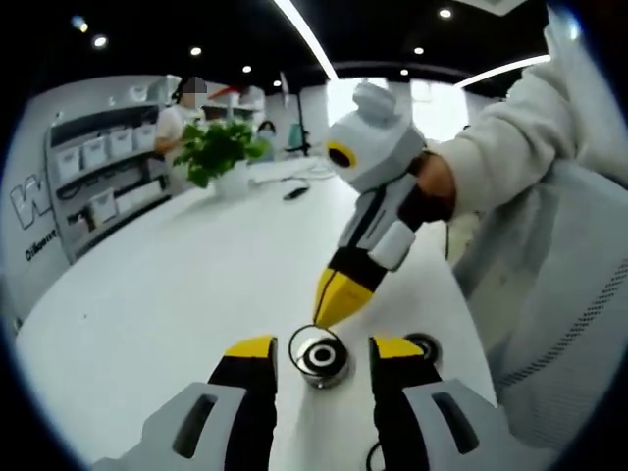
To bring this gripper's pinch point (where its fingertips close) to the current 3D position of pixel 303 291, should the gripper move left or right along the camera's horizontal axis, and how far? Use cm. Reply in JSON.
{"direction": "left", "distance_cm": 2.3}

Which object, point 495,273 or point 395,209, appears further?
point 495,273

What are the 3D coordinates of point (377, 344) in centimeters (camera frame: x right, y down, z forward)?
(2.9, 5.2, 9.3)

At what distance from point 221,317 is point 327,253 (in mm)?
177

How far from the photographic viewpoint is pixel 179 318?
0.207 metres

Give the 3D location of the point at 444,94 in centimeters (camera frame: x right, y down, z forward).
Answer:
(318.7, -375.9, 365.6)

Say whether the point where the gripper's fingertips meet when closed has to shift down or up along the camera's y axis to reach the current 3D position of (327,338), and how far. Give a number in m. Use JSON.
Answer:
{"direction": "down", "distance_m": 0.023}

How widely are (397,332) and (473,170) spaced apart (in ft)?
0.558

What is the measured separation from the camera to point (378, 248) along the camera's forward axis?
5.43 inches

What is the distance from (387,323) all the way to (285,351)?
0.102m

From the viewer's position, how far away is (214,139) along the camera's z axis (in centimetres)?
58.2

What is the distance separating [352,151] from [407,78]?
19.144 feet

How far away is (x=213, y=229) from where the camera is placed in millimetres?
460

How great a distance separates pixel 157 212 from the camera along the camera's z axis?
0.767 m

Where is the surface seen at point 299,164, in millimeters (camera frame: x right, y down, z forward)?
(-133, -507, 1313)

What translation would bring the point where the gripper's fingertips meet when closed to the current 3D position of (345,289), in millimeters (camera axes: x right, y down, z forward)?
(15, -24, 29)

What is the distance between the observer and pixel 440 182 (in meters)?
0.150

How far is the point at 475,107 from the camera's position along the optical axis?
3503 mm

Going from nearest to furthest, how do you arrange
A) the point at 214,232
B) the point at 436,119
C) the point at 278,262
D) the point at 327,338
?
the point at 327,338
the point at 278,262
the point at 214,232
the point at 436,119

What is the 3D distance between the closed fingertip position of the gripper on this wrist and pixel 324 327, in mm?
41

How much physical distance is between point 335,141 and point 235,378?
165 millimetres

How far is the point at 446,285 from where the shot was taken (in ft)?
0.722

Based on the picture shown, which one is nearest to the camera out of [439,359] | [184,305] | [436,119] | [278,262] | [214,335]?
[439,359]

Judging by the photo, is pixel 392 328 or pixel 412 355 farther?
pixel 392 328

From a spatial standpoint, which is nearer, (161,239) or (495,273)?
(495,273)

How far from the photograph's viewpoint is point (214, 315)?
0.702ft

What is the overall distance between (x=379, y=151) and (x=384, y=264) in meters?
0.082
